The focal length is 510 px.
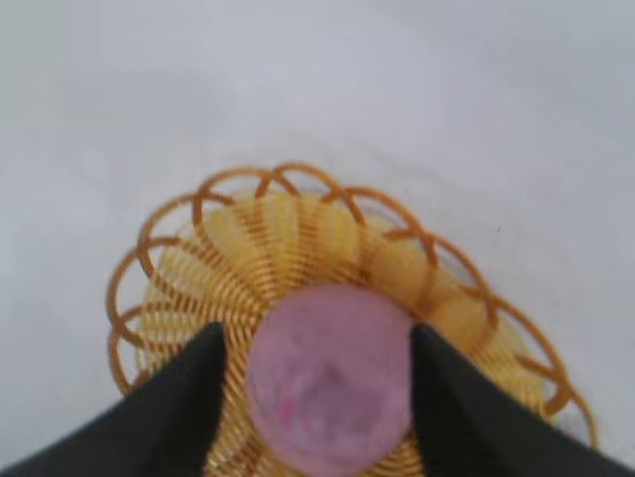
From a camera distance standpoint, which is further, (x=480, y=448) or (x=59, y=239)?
(x=59, y=239)

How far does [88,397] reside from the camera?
0.219 m

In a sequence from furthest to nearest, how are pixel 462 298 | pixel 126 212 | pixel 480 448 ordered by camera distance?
1. pixel 126 212
2. pixel 462 298
3. pixel 480 448

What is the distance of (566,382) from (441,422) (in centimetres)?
11.4

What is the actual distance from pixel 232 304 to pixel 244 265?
16mm

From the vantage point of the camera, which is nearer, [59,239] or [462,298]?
[462,298]

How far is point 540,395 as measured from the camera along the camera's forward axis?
184 mm

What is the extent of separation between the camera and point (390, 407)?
15.6cm

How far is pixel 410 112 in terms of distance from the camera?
21.8 centimetres

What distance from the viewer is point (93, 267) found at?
229mm

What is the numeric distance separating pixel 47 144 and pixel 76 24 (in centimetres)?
6.2

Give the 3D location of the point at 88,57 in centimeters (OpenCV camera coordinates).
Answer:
(-11.2, -8.2, 24.8)

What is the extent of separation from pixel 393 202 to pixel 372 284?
0.111 ft

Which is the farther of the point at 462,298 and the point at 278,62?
the point at 278,62

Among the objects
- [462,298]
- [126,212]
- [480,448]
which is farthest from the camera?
[126,212]

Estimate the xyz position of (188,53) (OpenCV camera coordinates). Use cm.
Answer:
(-6.2, -8.2, 24.0)

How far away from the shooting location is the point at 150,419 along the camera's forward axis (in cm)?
7.9

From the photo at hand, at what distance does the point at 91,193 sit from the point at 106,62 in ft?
0.212

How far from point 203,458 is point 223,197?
0.414 ft

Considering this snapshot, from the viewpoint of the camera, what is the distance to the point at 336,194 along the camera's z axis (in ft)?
0.663

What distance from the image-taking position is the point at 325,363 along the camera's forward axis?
0.519 feet

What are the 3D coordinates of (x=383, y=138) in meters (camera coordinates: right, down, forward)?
(0.027, -0.038, 0.217)

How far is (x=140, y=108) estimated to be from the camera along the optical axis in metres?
0.239
